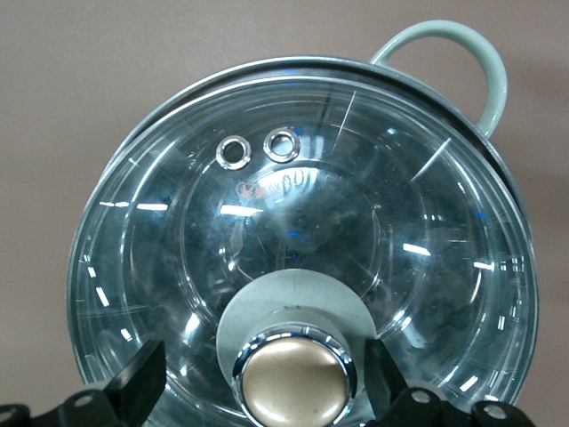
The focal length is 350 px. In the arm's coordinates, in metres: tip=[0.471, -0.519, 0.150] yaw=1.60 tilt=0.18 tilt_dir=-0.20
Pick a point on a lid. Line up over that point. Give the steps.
Lid: pixel (302, 197)
Where the gripper would land: (265, 347)
Offset right in the image ~ 0.018 m
Offset up in the image ~ 0.068 m
Image right, in the arm's axes = (cos(yaw), sin(yaw)) = (cos(1.60), sin(1.60)) = (-0.029, 1.000)
Image up, in the arm's axes = (-sin(yaw), cos(yaw)) = (-1.000, -0.029)
Move = offset right * image right + offset up * image up = 0.018 * (-0.029, 1.000) + 0.068 * (-1.000, -0.029) = (-0.069, 0.016) m
New position = tip + move = (0.471, -0.519) + (-0.069, 0.016) = (0.402, -0.503) m
Distance to move = sqrt((-0.069)**2 + 0.016**2) = 0.071 m
Lined up before the move (within 0.02 m)? 0.071 >= 0.02, so no
